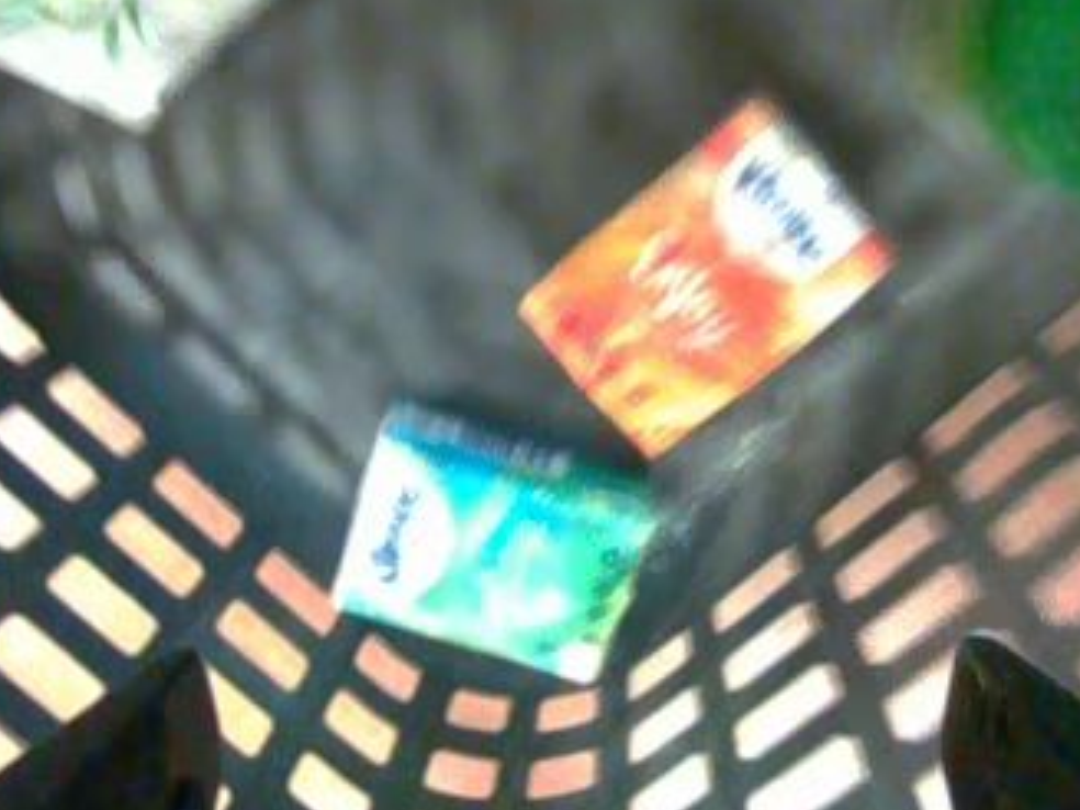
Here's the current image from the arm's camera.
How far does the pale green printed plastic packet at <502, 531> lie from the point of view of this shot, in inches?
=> About 10.6 inches.
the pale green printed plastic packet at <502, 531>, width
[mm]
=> About 73 millimetres.
